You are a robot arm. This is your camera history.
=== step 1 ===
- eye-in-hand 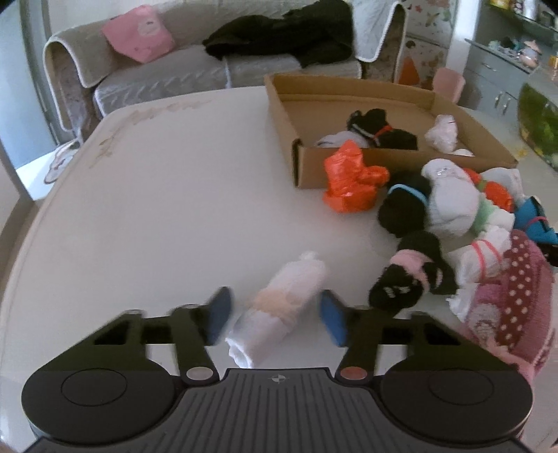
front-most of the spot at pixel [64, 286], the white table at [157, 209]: spot at pixel [64, 286]
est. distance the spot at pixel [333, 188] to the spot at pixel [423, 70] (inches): 61.7
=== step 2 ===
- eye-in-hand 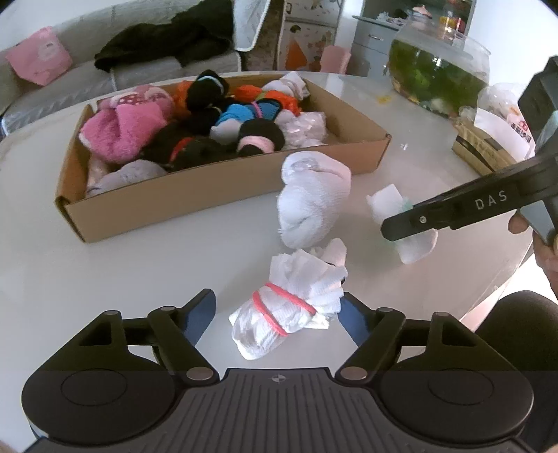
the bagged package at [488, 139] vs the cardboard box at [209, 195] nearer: cardboard box
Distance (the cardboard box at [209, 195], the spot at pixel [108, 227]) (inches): 3.5
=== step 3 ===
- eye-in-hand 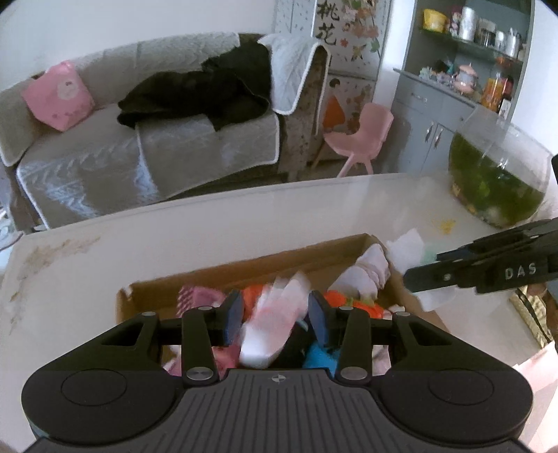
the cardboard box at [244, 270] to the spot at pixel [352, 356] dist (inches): 9.2
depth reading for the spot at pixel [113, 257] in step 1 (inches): 7.4
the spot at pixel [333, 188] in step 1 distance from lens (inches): 8.1
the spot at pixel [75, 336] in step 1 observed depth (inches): 5.5
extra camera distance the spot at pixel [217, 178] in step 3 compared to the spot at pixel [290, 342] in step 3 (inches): 34.5
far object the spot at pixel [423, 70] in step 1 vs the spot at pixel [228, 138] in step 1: spot at pixel [423, 70] in step 1
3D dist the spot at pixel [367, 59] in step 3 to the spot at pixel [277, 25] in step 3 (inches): 24.2
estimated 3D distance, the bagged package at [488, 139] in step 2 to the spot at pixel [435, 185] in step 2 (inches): 7.7
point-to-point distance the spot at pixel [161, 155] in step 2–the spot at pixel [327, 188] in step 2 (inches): 5.6
